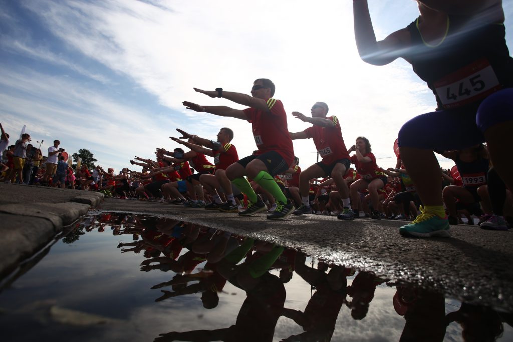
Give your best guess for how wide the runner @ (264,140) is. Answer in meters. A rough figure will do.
Roughly 0.57 m.
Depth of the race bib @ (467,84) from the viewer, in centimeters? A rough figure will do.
The race bib @ (467,84) sits about 143 cm away.
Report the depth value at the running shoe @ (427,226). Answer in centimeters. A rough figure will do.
160 cm or so.
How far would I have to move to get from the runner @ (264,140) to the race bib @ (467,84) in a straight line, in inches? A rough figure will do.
Close to 67 in.
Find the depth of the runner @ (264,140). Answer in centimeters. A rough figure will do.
Close to 294 cm.
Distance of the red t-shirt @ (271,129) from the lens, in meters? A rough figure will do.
I'd say 2.92 m.
